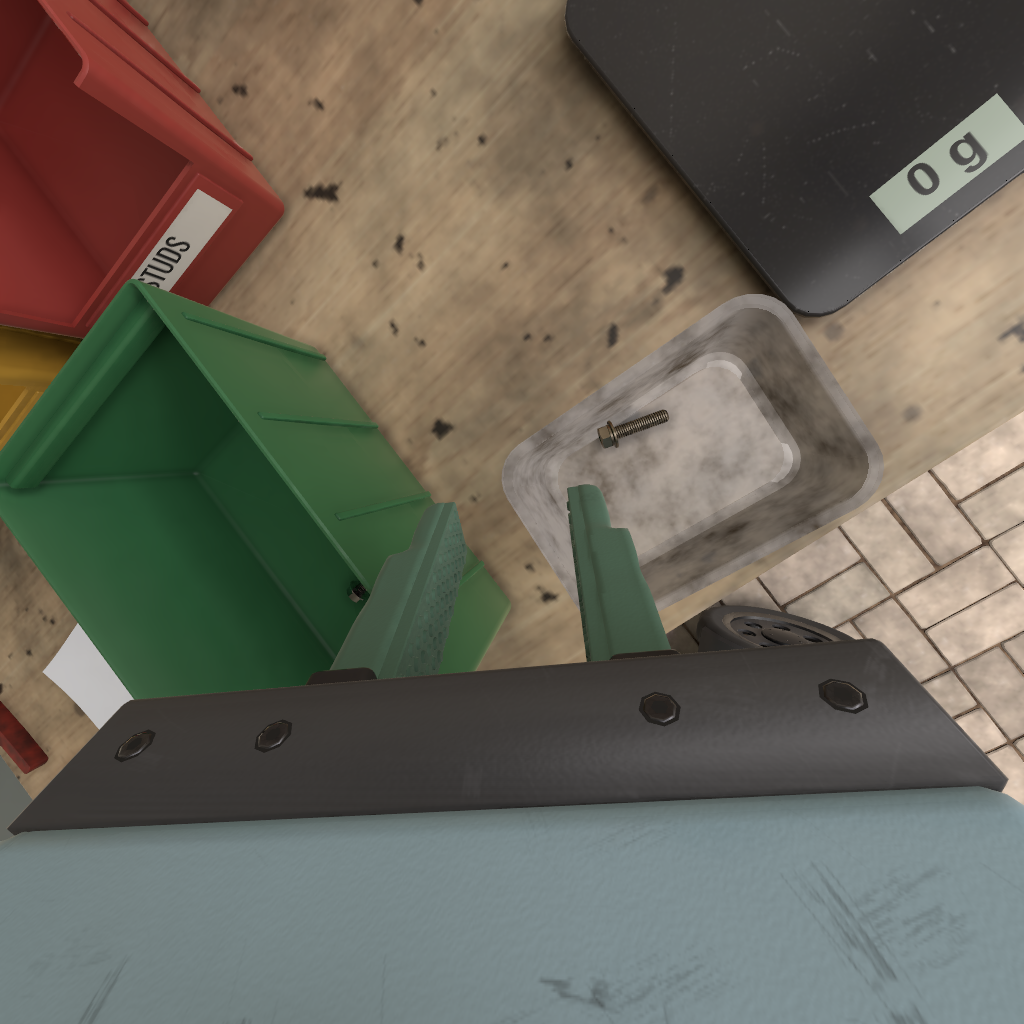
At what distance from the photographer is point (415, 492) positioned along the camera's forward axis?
298mm

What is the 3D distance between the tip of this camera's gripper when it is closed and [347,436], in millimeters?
159

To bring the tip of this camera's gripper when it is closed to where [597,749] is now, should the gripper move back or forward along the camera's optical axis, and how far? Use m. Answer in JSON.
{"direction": "back", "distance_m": 0.100}

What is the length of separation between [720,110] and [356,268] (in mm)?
225

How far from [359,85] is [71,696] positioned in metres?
0.55

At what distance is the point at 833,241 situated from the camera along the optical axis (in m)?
0.23

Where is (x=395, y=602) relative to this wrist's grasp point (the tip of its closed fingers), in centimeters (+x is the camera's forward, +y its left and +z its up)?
(-4.8, 2.7, -1.8)

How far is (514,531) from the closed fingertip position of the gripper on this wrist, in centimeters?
15.5

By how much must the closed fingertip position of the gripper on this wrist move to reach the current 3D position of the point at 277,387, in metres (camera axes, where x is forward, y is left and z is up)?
(0.087, 0.123, 0.067)

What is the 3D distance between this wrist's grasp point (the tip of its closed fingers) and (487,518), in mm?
159

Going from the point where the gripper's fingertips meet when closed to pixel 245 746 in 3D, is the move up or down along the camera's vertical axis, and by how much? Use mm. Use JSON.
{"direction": "down", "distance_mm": 28}

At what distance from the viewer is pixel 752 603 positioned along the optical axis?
1134mm

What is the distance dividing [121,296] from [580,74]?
267 mm

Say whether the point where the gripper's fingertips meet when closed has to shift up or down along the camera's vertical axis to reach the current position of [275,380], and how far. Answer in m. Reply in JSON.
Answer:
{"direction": "up", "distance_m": 0.072}

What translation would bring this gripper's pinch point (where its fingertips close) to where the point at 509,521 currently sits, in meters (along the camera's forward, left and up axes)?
(0.155, 0.003, -0.004)

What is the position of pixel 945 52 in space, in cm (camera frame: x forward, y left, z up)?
(21.1, -19.8, 21.0)

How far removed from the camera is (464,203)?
28.5cm

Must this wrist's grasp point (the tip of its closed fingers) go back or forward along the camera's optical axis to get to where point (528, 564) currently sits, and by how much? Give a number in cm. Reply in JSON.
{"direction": "forward", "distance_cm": 15.6}

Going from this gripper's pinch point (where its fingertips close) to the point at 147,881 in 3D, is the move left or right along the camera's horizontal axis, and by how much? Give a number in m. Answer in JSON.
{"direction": "left", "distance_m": 0.038}

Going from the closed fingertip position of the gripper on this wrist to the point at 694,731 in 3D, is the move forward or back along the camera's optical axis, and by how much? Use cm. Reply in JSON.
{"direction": "back", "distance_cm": 10.0}
